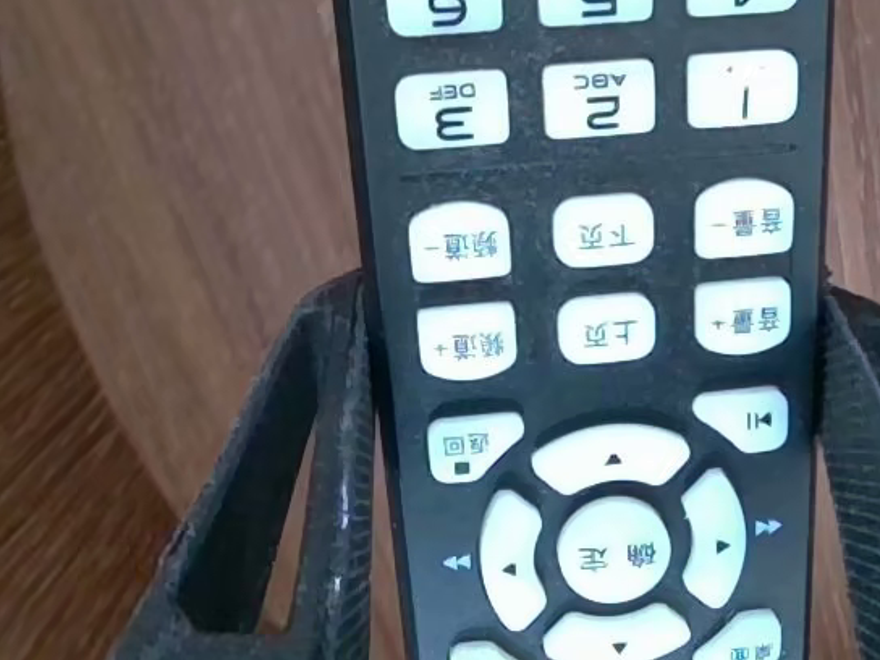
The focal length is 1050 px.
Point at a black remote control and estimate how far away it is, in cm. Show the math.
Location: (597, 76)
Endpoints: (379, 336), (816, 336)
Span in the image = 816 - 379 = 437 px
Physical span ~ 4.6 cm
Distance = focal length * physical span / span in the image = 1050 * 4.6 / 437 = 11.1 cm
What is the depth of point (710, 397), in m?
0.111
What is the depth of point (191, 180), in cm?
19.2
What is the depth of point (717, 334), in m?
0.109
